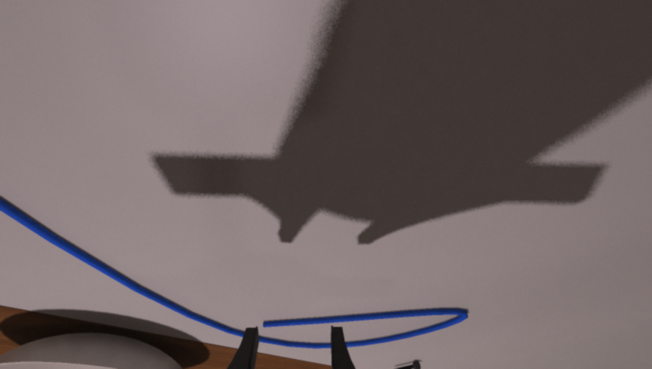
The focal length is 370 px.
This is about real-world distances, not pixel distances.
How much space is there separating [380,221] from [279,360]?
206mm

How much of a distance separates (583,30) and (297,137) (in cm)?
7.7

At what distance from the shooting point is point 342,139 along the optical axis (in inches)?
4.50

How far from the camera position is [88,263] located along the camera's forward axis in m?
0.171

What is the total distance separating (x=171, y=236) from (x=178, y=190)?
0.034 m

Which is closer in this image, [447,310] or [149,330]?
[447,310]

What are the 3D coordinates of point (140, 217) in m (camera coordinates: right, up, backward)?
(-0.074, -0.013, -0.149)

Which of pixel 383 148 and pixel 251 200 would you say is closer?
pixel 383 148

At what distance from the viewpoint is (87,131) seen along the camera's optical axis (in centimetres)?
11.3

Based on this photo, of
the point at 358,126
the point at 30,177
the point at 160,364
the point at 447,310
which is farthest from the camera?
the point at 160,364

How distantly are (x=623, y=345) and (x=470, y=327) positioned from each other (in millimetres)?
121

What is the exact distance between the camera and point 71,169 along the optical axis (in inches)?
4.99

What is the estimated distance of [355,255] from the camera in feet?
0.555

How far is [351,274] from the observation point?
0.603 ft

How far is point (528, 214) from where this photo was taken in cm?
14.3

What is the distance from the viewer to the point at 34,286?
7.86 inches

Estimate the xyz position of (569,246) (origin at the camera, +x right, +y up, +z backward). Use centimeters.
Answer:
(10.5, -2.7, -16.0)

